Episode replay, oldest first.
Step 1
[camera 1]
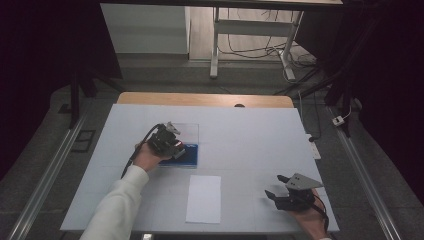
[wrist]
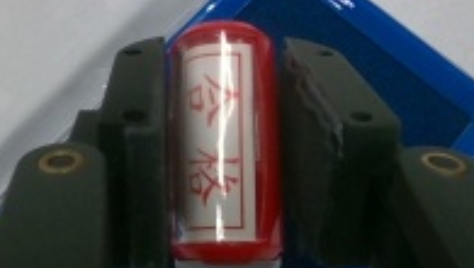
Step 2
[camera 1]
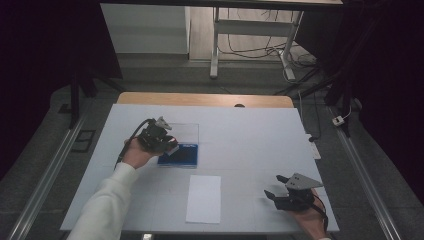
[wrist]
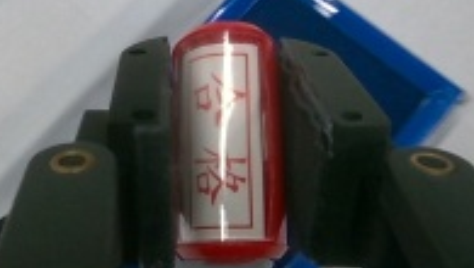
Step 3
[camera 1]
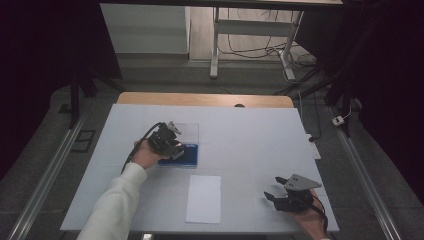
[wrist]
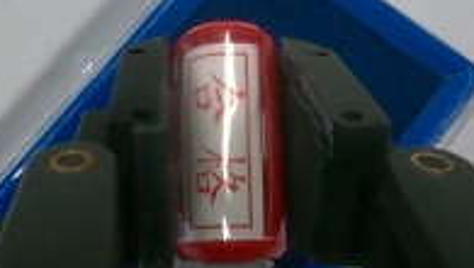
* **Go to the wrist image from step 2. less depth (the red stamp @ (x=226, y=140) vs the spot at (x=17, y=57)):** the red stamp @ (x=226, y=140)
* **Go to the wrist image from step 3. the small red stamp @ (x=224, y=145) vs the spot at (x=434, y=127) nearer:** the small red stamp @ (x=224, y=145)
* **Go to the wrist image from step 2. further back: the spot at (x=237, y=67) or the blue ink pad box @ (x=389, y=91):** the blue ink pad box @ (x=389, y=91)
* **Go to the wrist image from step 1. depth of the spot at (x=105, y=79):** 0.157 metres
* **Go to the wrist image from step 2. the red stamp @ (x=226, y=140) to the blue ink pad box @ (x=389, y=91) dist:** 0.096 metres
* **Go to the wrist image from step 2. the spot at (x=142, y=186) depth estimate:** 0.084 metres
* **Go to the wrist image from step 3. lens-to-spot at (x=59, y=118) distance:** 0.137 metres
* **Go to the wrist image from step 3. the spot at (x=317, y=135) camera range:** 0.088 metres
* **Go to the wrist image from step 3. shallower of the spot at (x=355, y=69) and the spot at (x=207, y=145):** the spot at (x=207, y=145)
